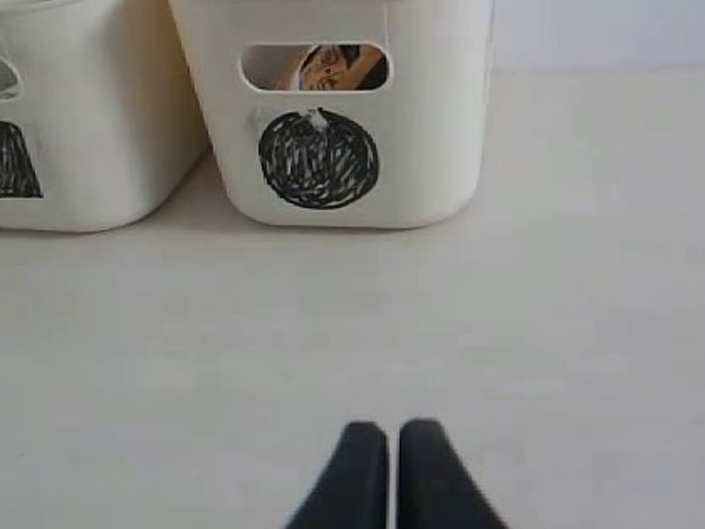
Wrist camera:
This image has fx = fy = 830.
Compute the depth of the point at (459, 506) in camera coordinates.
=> roughly 9.0 cm
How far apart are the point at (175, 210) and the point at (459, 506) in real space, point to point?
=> roughly 46.3 cm
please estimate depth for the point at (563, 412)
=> roughly 35.6 cm
